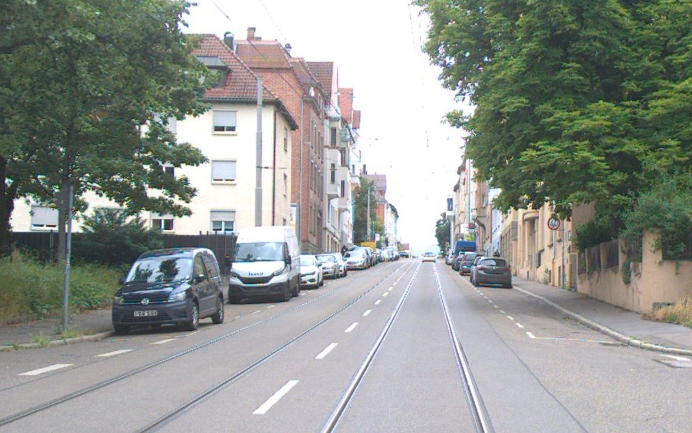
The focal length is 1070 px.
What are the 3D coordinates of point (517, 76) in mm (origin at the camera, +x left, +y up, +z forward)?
(-5217, 4071, 32430)

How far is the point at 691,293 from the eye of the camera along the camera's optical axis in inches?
1084

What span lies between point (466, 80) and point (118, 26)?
41.5ft

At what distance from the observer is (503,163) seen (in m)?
36.2

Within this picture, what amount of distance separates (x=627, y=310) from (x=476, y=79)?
8.83 meters

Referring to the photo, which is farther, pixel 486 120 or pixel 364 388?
pixel 486 120

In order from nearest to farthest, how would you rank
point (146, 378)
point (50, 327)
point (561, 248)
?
point (146, 378) < point (50, 327) < point (561, 248)

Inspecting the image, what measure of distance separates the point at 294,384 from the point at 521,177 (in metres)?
20.6

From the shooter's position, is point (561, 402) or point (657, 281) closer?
point (561, 402)

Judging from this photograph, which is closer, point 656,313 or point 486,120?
point 656,313

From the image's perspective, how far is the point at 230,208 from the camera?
210 feet

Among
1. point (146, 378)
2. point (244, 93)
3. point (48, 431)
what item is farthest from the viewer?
point (244, 93)

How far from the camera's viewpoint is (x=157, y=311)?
2344 cm

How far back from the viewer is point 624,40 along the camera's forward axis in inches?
1321

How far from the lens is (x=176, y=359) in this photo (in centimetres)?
1699

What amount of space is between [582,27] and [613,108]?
4774 millimetres

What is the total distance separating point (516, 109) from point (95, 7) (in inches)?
556

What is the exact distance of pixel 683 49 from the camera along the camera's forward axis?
30650mm

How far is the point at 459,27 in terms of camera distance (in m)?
34.6

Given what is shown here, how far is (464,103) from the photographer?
37.8 meters

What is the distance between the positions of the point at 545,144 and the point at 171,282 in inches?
572

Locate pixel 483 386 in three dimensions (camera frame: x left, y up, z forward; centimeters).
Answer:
(-172, -203, 1329)

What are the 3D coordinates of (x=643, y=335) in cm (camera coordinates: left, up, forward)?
(-632, -239, 2216)
